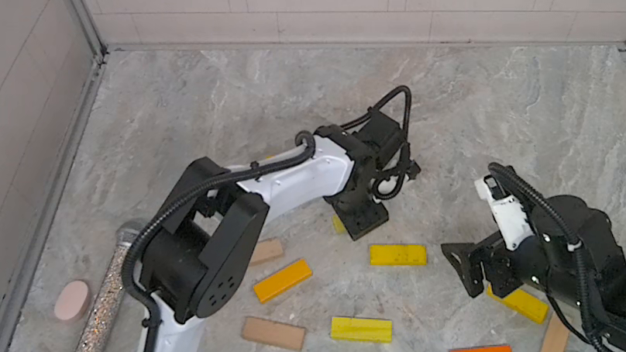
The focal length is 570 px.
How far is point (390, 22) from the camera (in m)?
1.22
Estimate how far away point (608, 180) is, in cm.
102.1
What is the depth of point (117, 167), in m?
1.03
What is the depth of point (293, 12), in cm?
119.8
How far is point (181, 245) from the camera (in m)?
0.54
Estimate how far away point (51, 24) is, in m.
1.08
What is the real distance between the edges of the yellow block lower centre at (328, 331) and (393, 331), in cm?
9.5
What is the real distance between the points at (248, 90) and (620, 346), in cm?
80.0
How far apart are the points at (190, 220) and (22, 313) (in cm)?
49.0
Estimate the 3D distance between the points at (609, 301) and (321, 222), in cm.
50.0
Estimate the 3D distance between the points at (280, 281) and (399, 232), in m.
0.21
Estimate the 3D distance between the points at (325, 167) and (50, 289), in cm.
53.2
